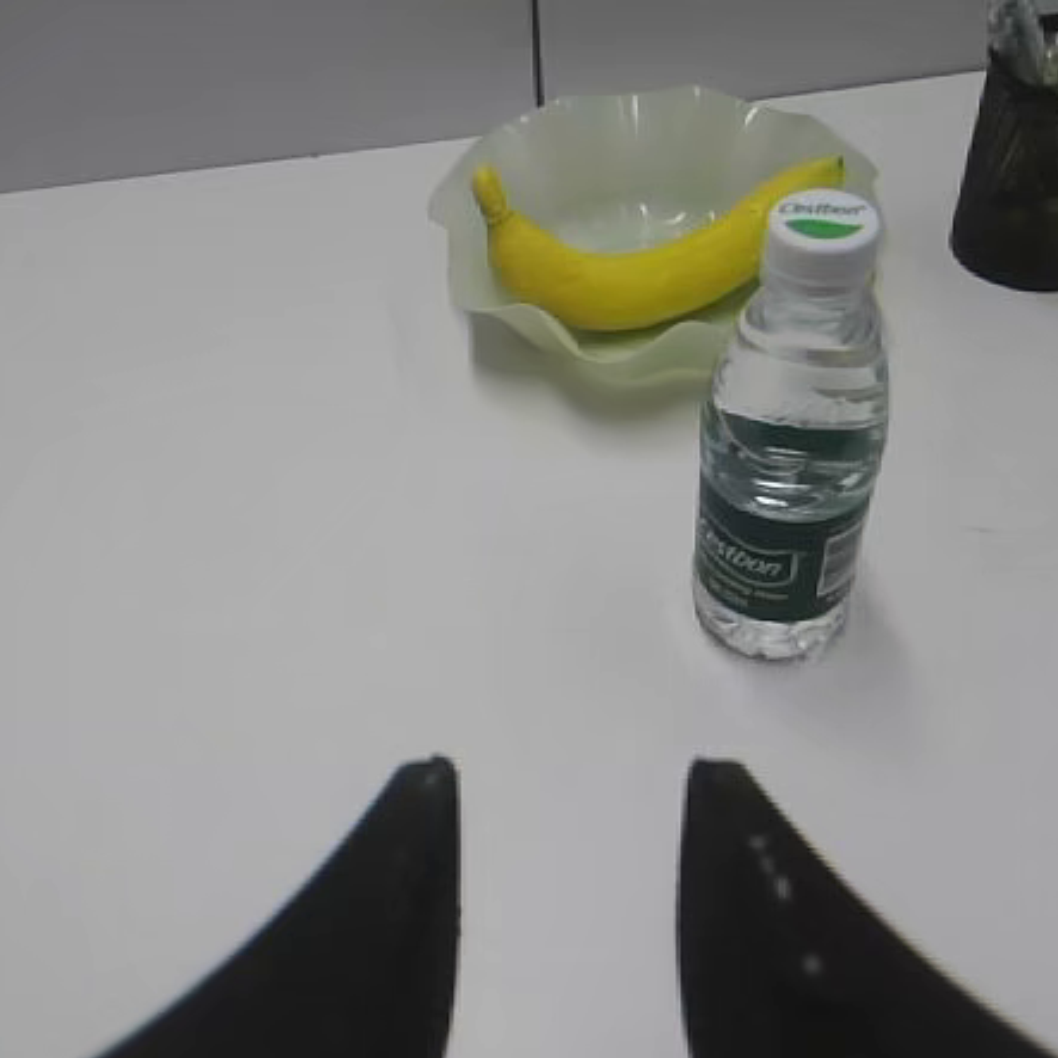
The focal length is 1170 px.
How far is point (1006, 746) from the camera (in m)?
0.402
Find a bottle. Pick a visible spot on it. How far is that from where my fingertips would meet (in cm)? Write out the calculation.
Where the fingertips would meet: pixel (568, 875), depth ≈ 12.0 cm
Bottle: pixel (791, 440), depth ≈ 35.7 cm
Forward = object depth − fingertip depth = 35.7 − 12.0 = 23.7 cm
Right of the fingertips ≈ 7.3 cm
Down from the fingertips ≈ -6.2 cm
Distance = √(forward² + right² + down²) = √(23.7² + 7.3² + (-6.2)²) = 25.6 cm
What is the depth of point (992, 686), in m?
0.418
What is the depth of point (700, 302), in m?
0.550
